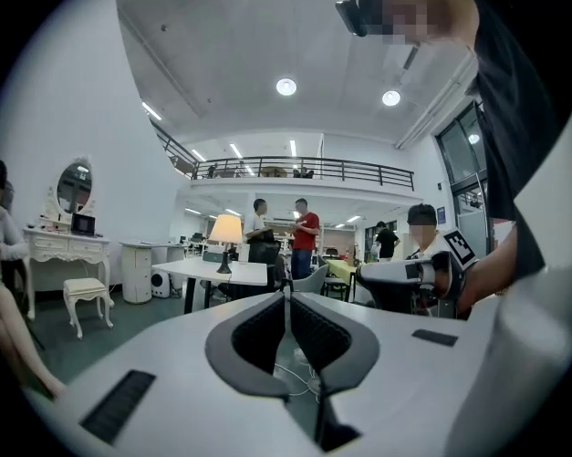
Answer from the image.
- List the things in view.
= Gripper jaws, people, lamp, tables, vanity with mirror, stool, railing, ceiling lights
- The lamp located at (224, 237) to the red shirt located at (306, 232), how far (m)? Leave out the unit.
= 1.61
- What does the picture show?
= A fisheye view past a gripper's dark jaws into a bright, high-ceilinged room with several people, tables and an upper balcony.
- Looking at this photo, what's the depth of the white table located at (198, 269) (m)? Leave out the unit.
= 0.77
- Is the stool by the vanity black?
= No, it's white.
